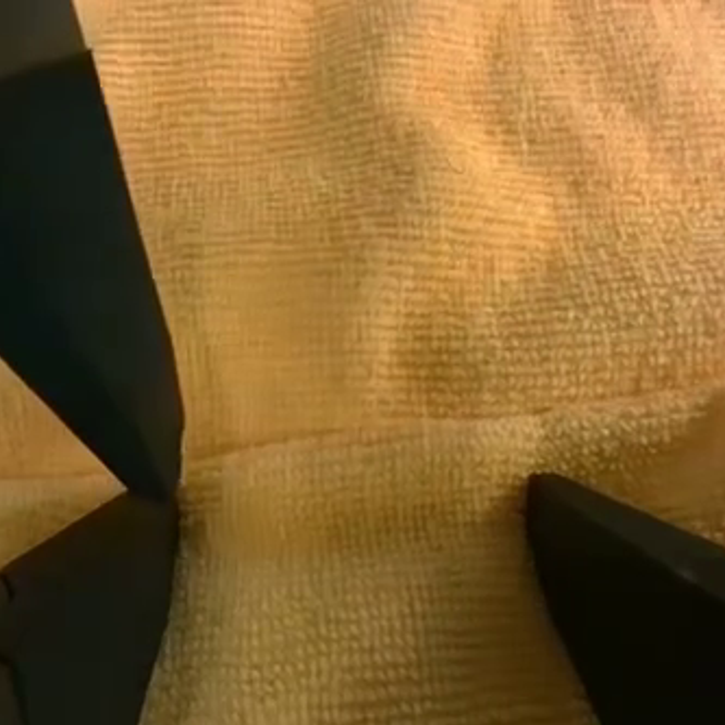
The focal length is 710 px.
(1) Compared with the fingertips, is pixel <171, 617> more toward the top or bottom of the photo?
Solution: Bottom
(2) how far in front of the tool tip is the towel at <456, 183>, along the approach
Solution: Approx. 0.033 metres
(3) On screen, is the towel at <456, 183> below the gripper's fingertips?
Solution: No
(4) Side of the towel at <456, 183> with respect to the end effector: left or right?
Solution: Right
